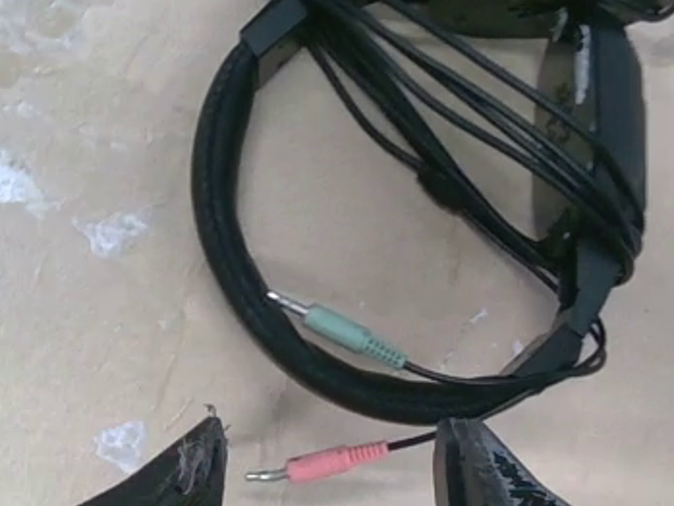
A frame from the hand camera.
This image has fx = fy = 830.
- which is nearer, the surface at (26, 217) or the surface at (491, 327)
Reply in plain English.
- the surface at (26, 217)
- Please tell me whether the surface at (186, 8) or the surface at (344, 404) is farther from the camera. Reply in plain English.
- The surface at (186, 8) sits farther back.
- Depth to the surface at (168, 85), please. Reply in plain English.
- Close to 289 millimeters.
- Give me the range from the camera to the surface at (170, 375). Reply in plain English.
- Around 279 millimeters.
